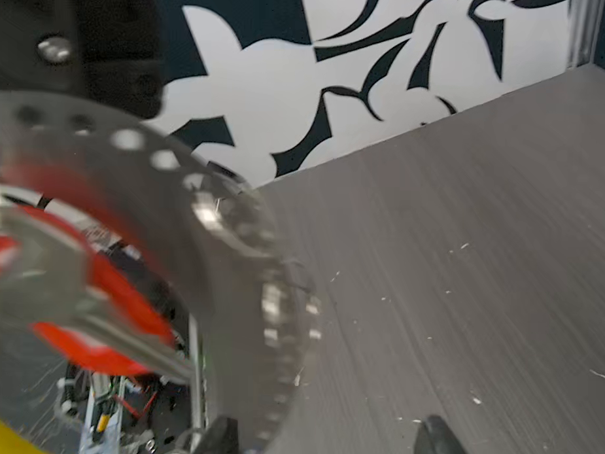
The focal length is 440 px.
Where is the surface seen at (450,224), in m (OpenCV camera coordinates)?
(0.192, -0.004, 0.559)

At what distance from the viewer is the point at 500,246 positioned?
51.6cm

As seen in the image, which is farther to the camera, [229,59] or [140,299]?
[229,59]

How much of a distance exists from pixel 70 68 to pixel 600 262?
0.526 metres

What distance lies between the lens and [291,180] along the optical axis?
2.299 feet

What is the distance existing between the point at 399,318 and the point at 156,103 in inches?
15.38

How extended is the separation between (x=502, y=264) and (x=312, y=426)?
266mm

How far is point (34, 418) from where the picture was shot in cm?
52.5

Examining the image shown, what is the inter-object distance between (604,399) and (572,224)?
0.657ft

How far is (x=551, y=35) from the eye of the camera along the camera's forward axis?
73.2 cm

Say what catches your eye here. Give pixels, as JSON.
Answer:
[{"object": "red-headed key", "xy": [97, 292]}]

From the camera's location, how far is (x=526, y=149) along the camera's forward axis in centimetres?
61.3

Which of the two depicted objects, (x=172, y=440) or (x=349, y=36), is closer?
(x=172, y=440)

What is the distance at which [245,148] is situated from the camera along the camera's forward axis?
0.747 meters

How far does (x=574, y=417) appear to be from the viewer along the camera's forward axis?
384 millimetres

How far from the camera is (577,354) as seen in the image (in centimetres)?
41.5

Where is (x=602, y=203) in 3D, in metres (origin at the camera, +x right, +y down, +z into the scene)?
(0.369, -0.027, 0.518)

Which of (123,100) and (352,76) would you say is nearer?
(123,100)
